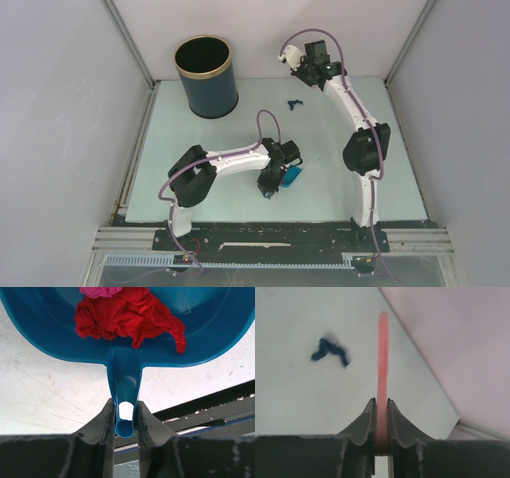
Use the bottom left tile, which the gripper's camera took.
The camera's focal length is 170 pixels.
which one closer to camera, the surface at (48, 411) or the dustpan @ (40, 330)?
the dustpan @ (40, 330)
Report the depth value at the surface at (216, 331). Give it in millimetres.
91 mm
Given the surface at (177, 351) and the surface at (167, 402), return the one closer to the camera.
the surface at (177, 351)
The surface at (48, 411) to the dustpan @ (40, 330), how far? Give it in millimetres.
139 mm
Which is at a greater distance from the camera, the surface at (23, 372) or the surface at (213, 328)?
the surface at (23, 372)
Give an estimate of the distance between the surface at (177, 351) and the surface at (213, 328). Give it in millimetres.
23 mm
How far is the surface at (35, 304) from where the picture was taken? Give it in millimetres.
97 mm
